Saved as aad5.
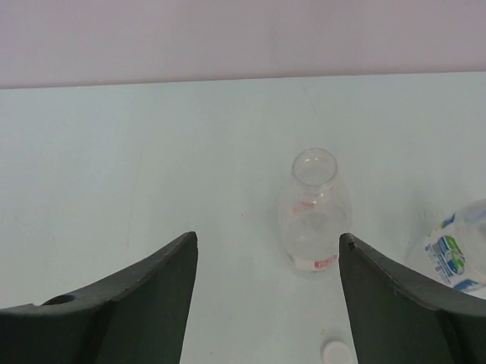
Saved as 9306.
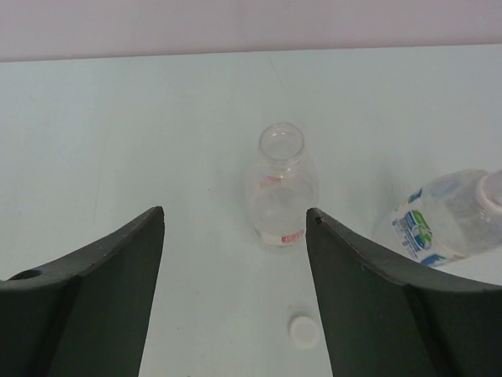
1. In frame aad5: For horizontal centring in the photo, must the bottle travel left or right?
left
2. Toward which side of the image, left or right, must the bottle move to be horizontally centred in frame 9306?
left
